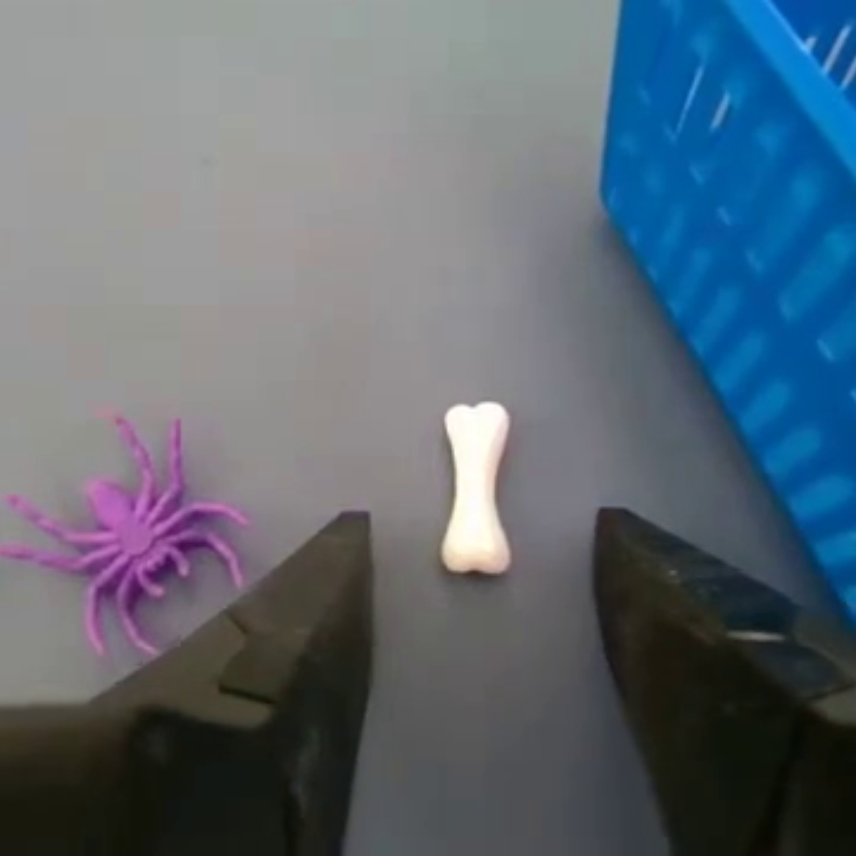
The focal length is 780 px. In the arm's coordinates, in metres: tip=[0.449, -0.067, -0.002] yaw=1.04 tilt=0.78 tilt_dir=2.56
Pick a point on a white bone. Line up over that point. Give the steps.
White bone: pixel (476, 483)
Going straight down, the gripper lands at: (487, 557)
Gap right in the picture ≈ -0.001 m
Gap up in the picture ≈ 0.010 m
Picture right, in the arm's axes = (cos(yaw), sin(yaw)) = (cos(1.04), sin(1.04)) = (0.506, 0.862)
Picture up, in the arm's axes = (-sin(yaw), cos(yaw)) = (-0.862, 0.506)
Move = gap right × picture right + gap up × picture up = -0.001 × (0.506, 0.862) + 0.010 × (-0.862, 0.506) = (-0.009, 0.004) m
New position = tip + move = (0.449, -0.067) + (-0.009, 0.004) = (0.440, -0.063) m
Distance to move = √((-0.009)² + 0.004²) = 0.010 m
Already lined up (within 0.02 m)? 0.010 < 0.02, so yes
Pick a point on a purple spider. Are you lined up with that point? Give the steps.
Purple spider: pixel (124, 545)
Going straight down, the gripper lands at: (487, 557)
Gap right in the picture ≈ -0.049 m
Gap up in the picture ≈ 0.001 m
Picture right, in the arm's axes = (cos(yaw), sin(yaw)) = (cos(1.04), sin(1.04)) = (0.506, 0.862)
Picture up, in the arm's axes = (-sin(yaw), cos(yaw)) = (-0.862, 0.506)
Move = gap right × picture right + gap up × picture up = -0.049 × (0.506, 0.862) + 0.001 × (-0.862, 0.506) = (-0.026, -0.042) m
New position = tip + move = (0.449, -0.067) + (-0.026, -0.042) = (0.423, -0.109) m
Distance to move = √((-0.026)² + (-0.042)²) = 0.049 m
Lined up (within 0.02 m)? 0.049 ≥ 0.02, so no
